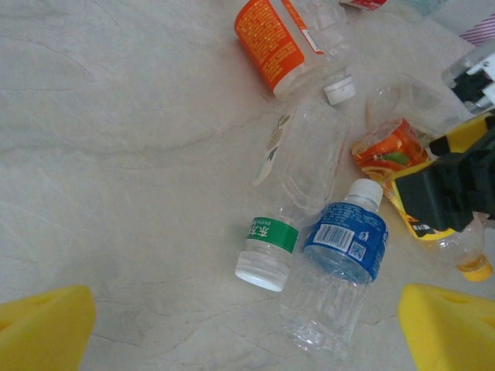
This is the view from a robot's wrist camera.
Suppose the picture is shown in a mirror. Does the blue-labelled bottle at (x=340, y=255) then appear on the left?
A) no
B) yes
Answer:
B) yes
Starting from the centre of the picture, which direction leads toward the blue-labelled bottle at (x=340, y=255), right or left?
A) left
B) right
Answer:
B) right
Ranked by vertical place in the image, with rank 1 nearest the top edge, which of the green-banded bottle at (x=298, y=178) or the blue-labelled bottle at (x=340, y=255) has the lower-numbered rank?
A) the green-banded bottle
B) the blue-labelled bottle
Answer:
A) the green-banded bottle
